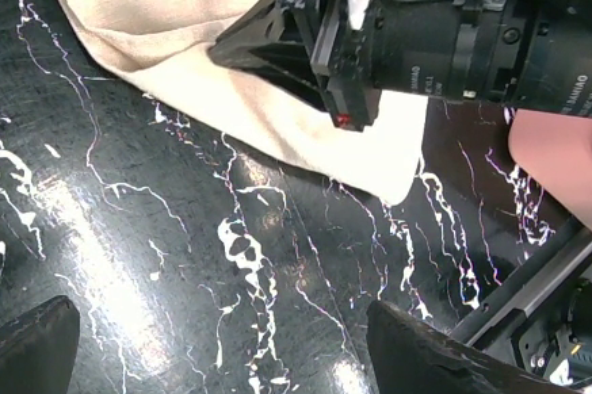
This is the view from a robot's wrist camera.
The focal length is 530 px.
I need to center on the pink tray at x=589, y=167. Shift left or right?

right

Compute the distance along the gripper's forward axis from the finger tips to the pink tray at x=589, y=167.

roughly 9.5 inches

